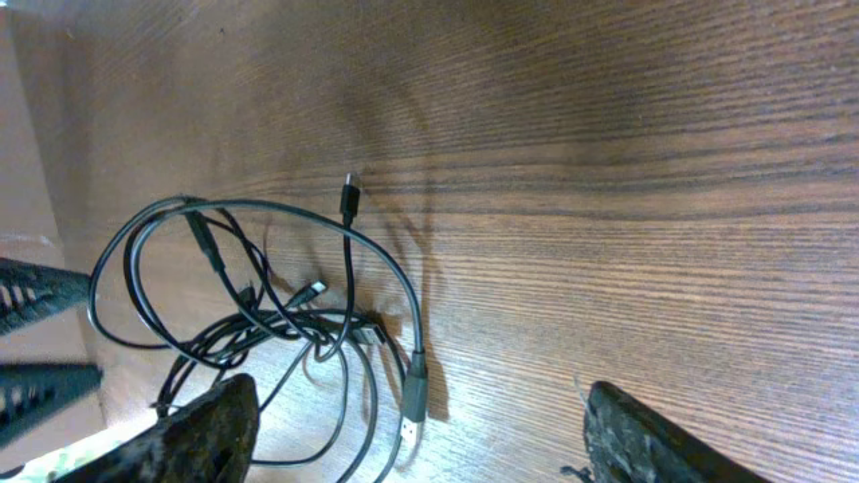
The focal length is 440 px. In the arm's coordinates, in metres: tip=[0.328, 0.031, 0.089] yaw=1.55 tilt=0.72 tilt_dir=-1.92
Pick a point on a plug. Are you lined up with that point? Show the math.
Plug: at (416, 376)
Where the gripper would land, going straight down: (589, 288)
Error right in the image ~ -0.087 m
Error up in the image ~ -0.069 m
Image right, in the arm's axes = (cos(yaw), sin(yaw)) = (cos(1.55), sin(1.55)) = (0.021, 1.000)
Image up, in the arm's axes = (-sin(yaw), cos(yaw)) = (-1.000, 0.021)
Move = error right * image right + error up * image up = -0.087 * (0.021, 1.000) + (-0.069) * (-1.000, 0.021) = (0.067, -0.088) m
Target = tip + move = (0.328, 0.031) + (0.067, -0.088) = (0.395, -0.057) m
Length of the move = sqrt(0.067**2 + (-0.088)**2) = 0.111 m
Lined up (within 0.02 m)? 0.111 >= 0.02, so no
